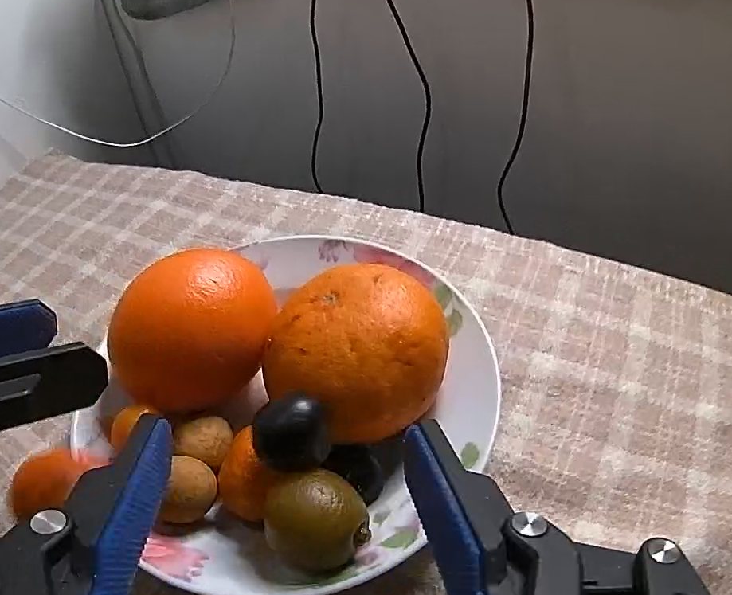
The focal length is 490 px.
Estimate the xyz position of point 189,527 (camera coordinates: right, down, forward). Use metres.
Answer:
(-0.062, 0.086, 0.158)

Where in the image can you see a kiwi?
(317, 520)

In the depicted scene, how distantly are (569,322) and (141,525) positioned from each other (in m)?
0.223

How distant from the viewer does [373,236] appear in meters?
0.304

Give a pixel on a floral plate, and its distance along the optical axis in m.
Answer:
(489, 373), 0.186 m

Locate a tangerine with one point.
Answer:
[45,477]

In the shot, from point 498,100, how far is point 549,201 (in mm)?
98

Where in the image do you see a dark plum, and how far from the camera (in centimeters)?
(293, 430), 14.5 centimeters

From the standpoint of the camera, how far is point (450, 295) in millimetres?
218

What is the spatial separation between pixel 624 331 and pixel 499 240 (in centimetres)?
9.7

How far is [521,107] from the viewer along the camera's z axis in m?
0.362

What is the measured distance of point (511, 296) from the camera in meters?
0.260

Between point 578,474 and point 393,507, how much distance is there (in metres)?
0.084

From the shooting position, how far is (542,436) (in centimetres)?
19.9

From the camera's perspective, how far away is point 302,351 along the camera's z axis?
16.6 centimetres

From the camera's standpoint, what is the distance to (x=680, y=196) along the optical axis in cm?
33.7

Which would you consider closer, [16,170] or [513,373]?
[513,373]

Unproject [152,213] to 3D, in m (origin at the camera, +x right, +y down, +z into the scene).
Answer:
(-0.160, -0.065, 0.343)

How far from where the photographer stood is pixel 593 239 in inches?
15.86

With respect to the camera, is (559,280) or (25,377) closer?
(25,377)
